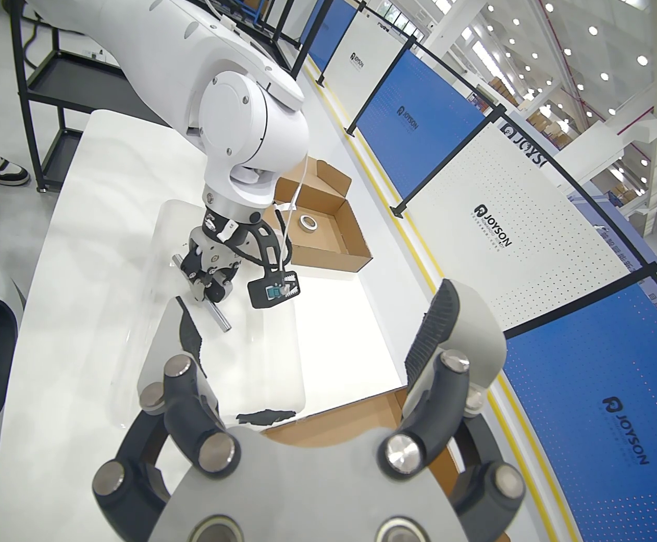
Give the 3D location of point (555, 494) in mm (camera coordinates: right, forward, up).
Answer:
(1430, 1457, -1400)

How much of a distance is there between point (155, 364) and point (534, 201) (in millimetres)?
2159

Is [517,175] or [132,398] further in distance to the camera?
[517,175]

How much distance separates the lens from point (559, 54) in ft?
9.87

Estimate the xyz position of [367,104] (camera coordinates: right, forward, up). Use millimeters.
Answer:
(423, 2749, 1821)

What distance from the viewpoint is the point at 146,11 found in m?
0.20

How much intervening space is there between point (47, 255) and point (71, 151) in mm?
1074

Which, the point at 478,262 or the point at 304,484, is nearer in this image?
the point at 304,484

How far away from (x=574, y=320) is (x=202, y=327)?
1.95 metres

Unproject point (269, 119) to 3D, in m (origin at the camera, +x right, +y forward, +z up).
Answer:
(-0.055, 0.225, 0.137)

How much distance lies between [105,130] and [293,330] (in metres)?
0.56

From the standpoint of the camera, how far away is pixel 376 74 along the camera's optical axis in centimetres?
264.4

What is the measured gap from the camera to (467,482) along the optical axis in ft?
0.22

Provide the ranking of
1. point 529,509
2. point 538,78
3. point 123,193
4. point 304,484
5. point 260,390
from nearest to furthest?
point 304,484, point 260,390, point 123,193, point 529,509, point 538,78

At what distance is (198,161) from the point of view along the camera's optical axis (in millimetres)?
567

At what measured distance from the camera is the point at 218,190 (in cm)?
26.2

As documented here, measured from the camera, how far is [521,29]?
318.2 cm

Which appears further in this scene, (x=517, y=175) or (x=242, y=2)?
(x=242, y=2)

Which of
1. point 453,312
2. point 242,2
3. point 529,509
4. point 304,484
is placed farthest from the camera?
point 242,2

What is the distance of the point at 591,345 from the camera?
1.36m

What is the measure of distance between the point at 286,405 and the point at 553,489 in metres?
2.18

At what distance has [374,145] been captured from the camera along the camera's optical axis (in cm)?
266.2

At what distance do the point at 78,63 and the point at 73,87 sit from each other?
0.17 meters
